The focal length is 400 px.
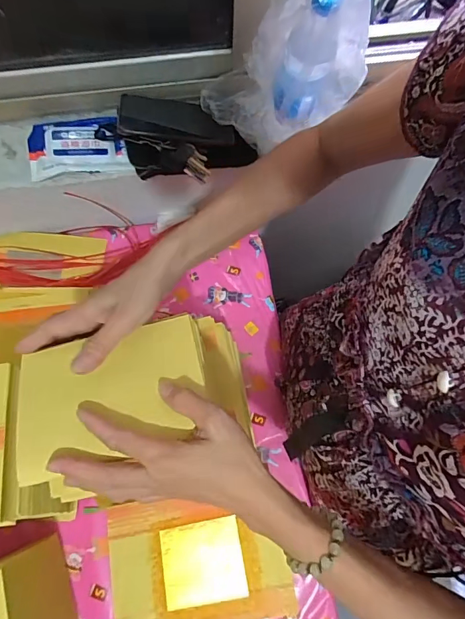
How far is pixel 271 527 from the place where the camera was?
313 mm

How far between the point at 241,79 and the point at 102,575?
730 mm

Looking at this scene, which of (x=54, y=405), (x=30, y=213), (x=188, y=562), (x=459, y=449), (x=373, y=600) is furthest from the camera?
(x=30, y=213)

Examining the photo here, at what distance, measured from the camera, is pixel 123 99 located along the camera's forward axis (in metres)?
0.576

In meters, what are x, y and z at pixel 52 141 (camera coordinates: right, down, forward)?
(-0.273, -0.255, 0.568)

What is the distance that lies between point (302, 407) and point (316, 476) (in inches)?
3.10

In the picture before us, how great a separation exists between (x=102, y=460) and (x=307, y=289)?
1110 mm

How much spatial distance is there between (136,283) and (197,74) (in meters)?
0.378

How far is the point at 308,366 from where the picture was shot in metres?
0.474

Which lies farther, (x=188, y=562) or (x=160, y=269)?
(x=188, y=562)

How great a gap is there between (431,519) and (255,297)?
43.0cm

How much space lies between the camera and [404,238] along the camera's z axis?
0.265m

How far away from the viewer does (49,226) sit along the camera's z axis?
69.0 centimetres

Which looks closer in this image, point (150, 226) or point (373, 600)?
point (373, 600)

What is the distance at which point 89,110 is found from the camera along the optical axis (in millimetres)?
588

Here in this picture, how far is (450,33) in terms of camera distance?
253mm

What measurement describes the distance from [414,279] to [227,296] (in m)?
0.442

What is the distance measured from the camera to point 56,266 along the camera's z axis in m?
0.678

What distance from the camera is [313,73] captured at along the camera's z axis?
18.20 inches

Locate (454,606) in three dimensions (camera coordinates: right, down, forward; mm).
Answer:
(156, 209, 306)

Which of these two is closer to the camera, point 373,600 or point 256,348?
point 373,600

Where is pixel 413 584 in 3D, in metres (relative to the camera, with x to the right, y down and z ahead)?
(0.131, 0.198, 0.310)

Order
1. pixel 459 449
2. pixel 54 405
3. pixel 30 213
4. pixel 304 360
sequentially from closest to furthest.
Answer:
pixel 459 449
pixel 54 405
pixel 304 360
pixel 30 213
